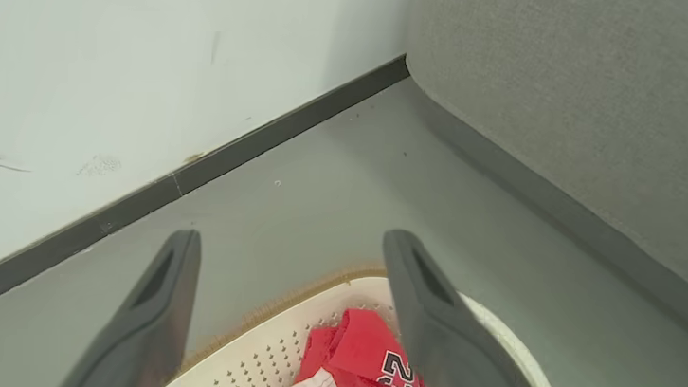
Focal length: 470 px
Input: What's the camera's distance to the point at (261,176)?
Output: 62.1 centimetres
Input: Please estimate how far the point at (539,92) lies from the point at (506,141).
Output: 7.7 centimetres
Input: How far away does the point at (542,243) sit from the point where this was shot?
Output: 55.7 centimetres
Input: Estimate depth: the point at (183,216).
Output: 58.0 centimetres
